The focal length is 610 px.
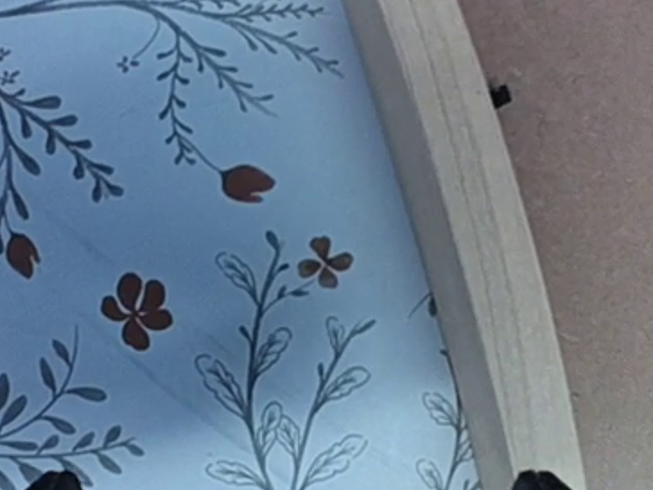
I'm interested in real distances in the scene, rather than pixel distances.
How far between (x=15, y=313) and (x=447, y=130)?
0.108m

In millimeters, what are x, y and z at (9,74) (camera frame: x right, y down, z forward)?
(-78, -41, 133)

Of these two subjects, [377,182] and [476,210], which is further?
[377,182]

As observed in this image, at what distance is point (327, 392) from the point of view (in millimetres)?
145

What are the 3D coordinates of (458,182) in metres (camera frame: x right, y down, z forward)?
(0.027, -0.013, 0.124)

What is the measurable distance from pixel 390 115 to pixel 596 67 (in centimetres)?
5.3

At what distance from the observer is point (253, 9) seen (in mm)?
143

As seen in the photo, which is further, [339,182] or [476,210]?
[339,182]

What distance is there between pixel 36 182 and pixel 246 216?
5.2cm

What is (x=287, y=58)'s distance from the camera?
144 mm

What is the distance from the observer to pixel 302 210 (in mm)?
144

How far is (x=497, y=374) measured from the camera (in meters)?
0.125

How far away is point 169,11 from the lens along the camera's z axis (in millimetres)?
140

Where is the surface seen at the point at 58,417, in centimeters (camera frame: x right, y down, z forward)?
(-6.4, 4.3, 13.4)

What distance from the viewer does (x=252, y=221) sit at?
0.142 metres

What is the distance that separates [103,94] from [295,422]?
0.092 metres

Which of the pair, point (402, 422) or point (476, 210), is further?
point (402, 422)

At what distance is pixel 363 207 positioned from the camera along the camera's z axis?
14.7 cm

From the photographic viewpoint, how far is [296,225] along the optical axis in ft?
0.473

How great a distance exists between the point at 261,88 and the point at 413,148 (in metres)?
0.040

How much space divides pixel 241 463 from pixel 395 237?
0.067 meters
